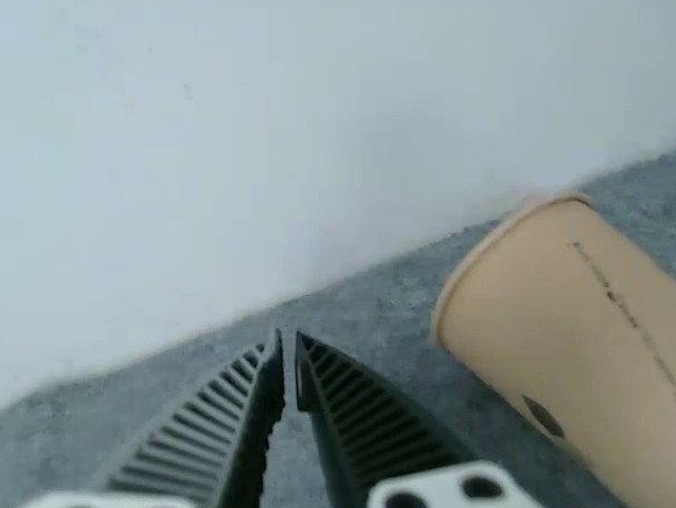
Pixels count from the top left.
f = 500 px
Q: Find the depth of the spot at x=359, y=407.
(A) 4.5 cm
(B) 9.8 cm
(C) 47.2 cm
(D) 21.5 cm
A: (B)
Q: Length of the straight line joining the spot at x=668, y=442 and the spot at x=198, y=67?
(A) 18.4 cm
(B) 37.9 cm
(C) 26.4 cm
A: (A)
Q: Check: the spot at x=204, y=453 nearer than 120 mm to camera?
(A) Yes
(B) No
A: (A)
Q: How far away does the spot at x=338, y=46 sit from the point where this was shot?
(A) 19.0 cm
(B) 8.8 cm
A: (A)
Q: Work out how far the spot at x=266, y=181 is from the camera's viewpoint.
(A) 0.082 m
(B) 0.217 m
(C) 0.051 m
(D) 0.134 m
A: (B)
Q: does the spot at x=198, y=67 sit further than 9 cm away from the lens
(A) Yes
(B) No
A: (A)
